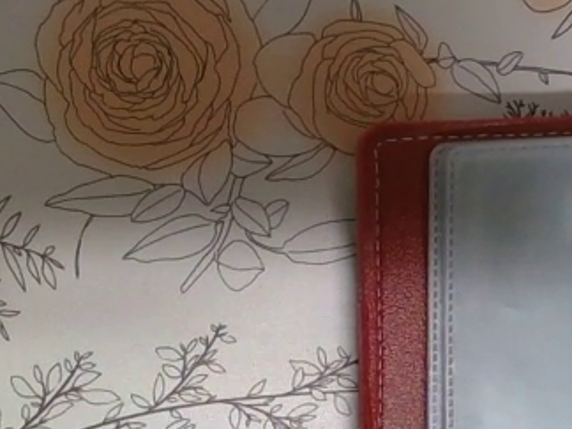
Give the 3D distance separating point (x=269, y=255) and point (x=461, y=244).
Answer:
roughly 3.9 cm
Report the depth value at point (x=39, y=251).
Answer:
roughly 13.0 cm
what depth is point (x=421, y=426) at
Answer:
roughly 14.6 cm
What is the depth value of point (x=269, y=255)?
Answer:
roughly 13.5 cm
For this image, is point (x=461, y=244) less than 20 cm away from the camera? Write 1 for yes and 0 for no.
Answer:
1
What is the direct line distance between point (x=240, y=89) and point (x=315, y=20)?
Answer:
roughly 1.9 cm
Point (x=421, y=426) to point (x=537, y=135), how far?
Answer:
roughly 6.5 cm
